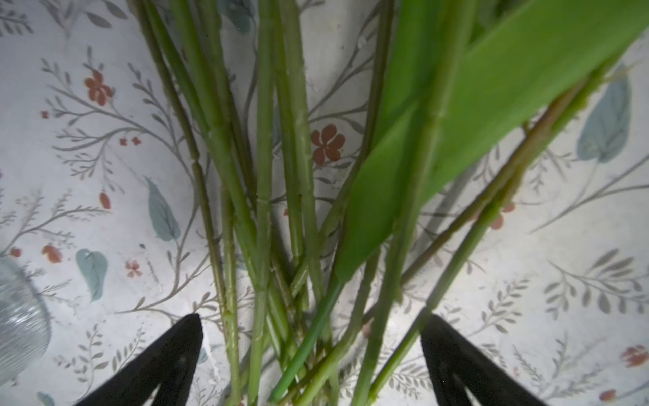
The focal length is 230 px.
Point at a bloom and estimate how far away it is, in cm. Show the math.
Pixel: (330, 141)
Endpoints: (322, 129), (332, 160)
Size in pixels = √((332 − 322)² + (160 − 129)²) = 33 px
Physical size ≈ 1.3 cm
Distance from the camera = focal length × physical size / size in pixels = 230 × 1.3 / 33 = 9.1 cm
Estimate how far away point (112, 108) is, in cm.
10.5
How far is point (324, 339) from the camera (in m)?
0.110
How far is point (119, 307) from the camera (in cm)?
13.6
